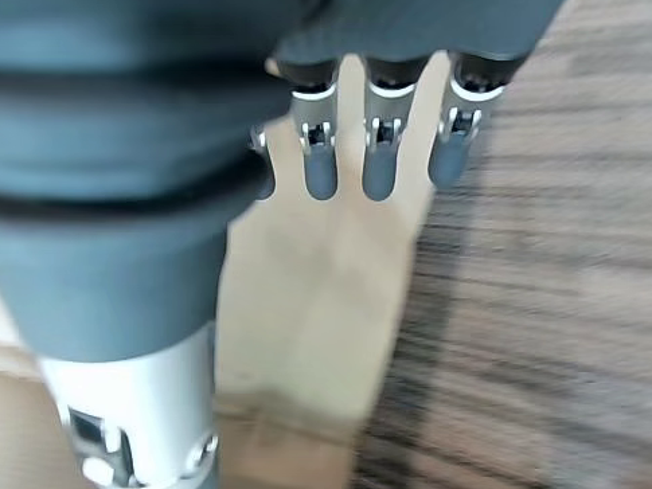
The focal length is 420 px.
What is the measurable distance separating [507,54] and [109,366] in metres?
0.09

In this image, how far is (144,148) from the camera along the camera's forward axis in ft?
0.15

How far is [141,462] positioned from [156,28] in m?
0.07

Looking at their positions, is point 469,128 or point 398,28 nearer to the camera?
point 398,28

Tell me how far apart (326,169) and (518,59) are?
7.6cm

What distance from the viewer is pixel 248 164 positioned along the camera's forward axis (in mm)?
62

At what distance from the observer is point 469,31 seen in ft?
0.26

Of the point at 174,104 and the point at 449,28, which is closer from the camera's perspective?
the point at 174,104

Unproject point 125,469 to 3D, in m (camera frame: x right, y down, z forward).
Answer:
(-0.038, 0.042, 0.075)

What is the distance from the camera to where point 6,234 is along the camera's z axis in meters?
0.05

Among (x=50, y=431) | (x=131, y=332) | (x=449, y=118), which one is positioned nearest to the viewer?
(x=131, y=332)

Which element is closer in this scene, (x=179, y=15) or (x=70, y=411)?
(x=179, y=15)

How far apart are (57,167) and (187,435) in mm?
57

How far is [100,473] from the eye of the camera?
7.5 centimetres

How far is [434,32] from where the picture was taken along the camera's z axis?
0.254 feet

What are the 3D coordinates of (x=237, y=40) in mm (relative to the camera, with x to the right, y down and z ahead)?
(-10, -23, 50)

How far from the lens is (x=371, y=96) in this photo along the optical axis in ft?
0.46

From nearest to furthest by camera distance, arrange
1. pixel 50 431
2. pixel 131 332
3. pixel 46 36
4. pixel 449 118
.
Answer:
pixel 46 36, pixel 131 332, pixel 50 431, pixel 449 118

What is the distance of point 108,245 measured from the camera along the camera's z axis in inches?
1.98

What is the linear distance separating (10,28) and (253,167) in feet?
0.10

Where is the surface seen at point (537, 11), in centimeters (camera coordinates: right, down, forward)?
(3.6, -4.0, 7.9)

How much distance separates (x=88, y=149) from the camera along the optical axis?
43 millimetres

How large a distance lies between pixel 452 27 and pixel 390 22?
12mm
